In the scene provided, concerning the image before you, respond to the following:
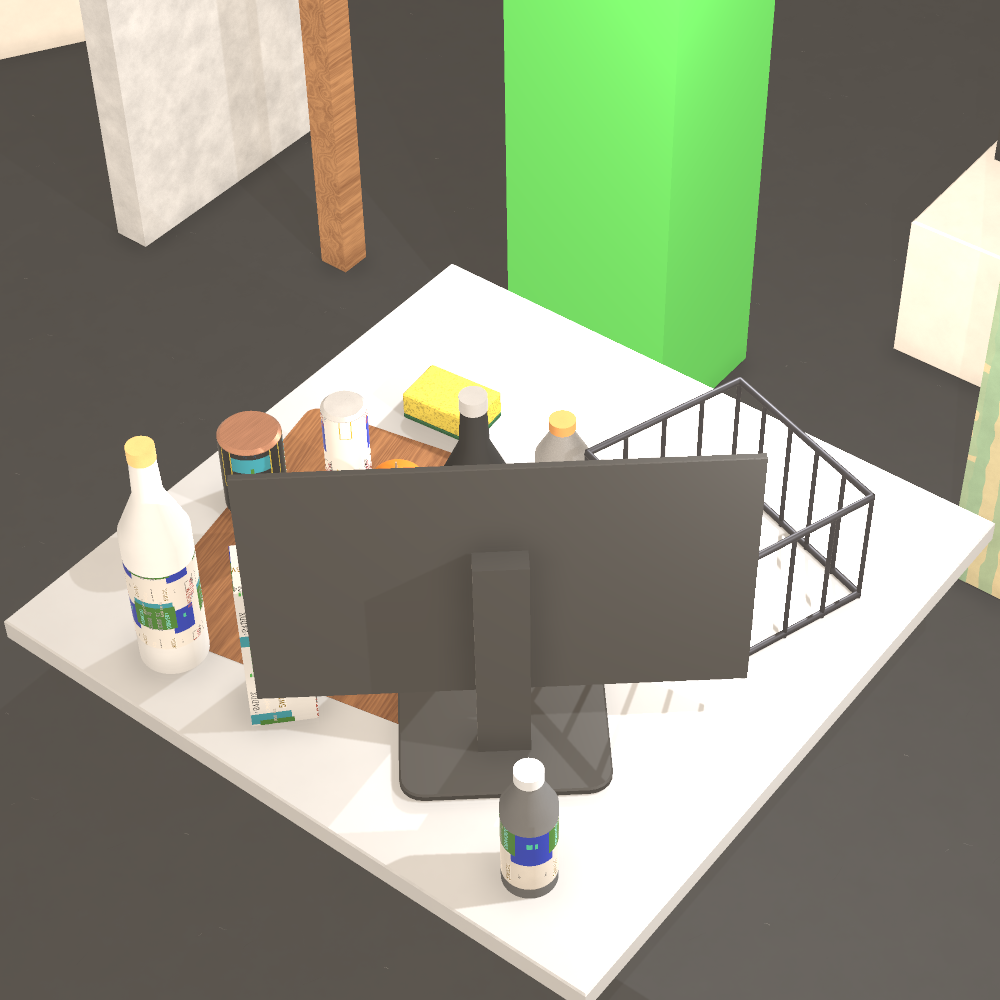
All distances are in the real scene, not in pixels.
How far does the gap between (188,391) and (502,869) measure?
6.230 feet

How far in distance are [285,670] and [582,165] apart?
1.501 meters

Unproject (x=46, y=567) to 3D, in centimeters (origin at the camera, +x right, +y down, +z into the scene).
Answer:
(-73.6, 11.0, 360.3)

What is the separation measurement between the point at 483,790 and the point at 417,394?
0.583 m

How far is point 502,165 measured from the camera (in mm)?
4372

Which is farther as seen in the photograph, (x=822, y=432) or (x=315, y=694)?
(x=822, y=432)

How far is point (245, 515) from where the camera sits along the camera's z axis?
2.080 meters

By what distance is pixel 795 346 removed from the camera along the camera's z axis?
13.018 feet

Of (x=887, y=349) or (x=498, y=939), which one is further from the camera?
(x=887, y=349)

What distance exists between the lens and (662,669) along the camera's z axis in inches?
88.95

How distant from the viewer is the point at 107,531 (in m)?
3.660

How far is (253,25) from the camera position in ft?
13.687

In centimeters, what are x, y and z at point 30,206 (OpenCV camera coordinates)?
(-91.0, -56.9, 429.9)

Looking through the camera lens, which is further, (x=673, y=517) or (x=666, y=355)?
(x=666, y=355)

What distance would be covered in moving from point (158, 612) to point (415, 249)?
196.1 centimetres

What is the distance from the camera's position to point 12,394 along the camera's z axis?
390.7 cm

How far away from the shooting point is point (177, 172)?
164.46 inches
